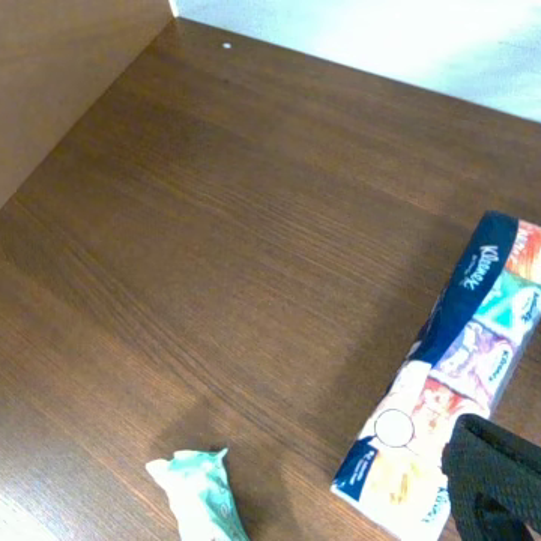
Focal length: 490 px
Prompt: In a mirror-image copy of this photo, is the mint green packet located at (190, 475) to the right or left of the long colourful tissue pack located at (517, 257)?
(A) right
(B) left
Response: A

Prompt: Loading items starting from the right side of the image, is the mint green packet located at (190, 475) loaded after or before the long colourful tissue pack located at (517, 257)?
(A) after
(B) before
Response: A

